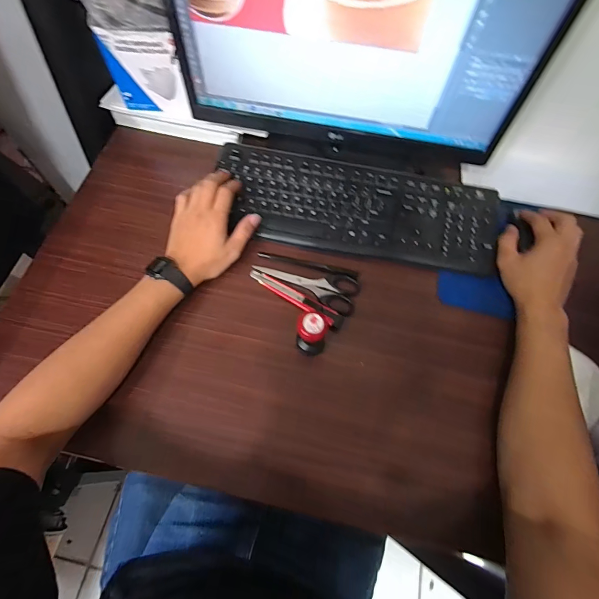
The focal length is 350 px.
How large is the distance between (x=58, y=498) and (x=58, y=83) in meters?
0.81

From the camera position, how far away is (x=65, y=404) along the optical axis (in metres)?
0.37

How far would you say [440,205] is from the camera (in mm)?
525

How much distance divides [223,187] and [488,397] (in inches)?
17.60

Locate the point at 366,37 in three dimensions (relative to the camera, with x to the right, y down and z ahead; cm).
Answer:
(7.4, -28.9, 38.2)

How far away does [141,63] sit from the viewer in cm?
50.1

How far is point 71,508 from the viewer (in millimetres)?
1025

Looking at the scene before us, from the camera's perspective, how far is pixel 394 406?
0.43 metres

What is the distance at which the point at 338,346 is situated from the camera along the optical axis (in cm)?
47.6

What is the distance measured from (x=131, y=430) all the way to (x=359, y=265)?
14.39 inches

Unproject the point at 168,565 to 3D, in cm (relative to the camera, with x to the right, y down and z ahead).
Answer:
(-17.2, 34.9, 45.4)

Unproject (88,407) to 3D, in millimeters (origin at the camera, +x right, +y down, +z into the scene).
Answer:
(-239, 123, 391)

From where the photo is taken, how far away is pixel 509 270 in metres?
0.47

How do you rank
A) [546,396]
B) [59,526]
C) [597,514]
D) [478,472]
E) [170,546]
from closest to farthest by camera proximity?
[597,514]
[546,396]
[478,472]
[170,546]
[59,526]

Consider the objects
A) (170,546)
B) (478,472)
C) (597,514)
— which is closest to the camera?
(597,514)

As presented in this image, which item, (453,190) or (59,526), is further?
(59,526)

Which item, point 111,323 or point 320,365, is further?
point 320,365

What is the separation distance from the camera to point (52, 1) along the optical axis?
0.48 metres

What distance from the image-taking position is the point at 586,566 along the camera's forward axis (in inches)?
11.45

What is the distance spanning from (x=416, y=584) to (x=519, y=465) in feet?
3.00

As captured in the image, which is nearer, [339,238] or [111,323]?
[111,323]

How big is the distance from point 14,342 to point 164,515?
316mm

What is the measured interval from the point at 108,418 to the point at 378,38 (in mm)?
530
